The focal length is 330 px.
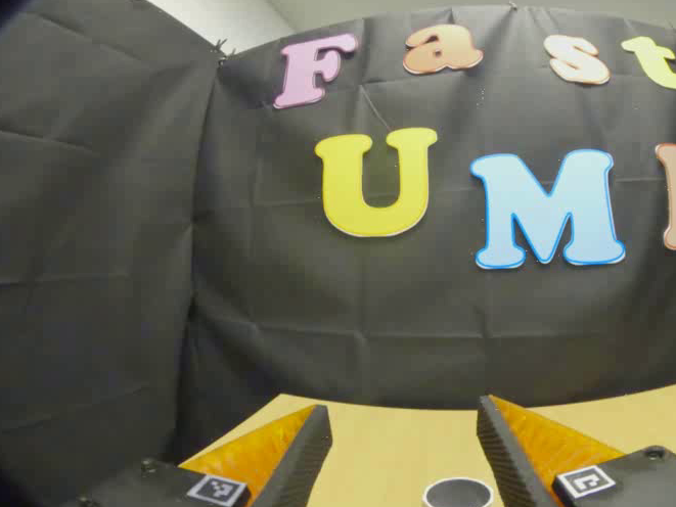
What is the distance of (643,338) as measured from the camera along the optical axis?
51.7 centimetres

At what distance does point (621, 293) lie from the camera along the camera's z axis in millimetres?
556

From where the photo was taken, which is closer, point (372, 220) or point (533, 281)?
point (533, 281)

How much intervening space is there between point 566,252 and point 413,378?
47.6 cm

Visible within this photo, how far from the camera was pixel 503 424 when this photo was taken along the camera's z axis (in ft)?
0.324

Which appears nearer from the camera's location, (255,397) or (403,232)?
(403,232)

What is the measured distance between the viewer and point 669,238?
48.5 cm

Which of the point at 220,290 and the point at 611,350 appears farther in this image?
the point at 220,290

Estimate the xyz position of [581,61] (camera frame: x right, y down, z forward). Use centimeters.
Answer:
(66.0, -63.4, 57.9)

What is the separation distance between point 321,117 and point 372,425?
34.41 inches

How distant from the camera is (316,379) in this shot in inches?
30.41

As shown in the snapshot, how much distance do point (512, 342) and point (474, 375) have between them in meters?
0.122

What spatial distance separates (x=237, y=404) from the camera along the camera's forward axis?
914 mm

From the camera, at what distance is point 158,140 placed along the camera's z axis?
86.2 centimetres

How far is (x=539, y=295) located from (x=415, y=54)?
2.560ft

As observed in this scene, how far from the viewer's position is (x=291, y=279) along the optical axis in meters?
0.825

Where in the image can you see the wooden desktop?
[387,463]

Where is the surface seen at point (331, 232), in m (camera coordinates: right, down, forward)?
(-0.016, -0.058, 0.796)

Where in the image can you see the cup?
[457, 504]
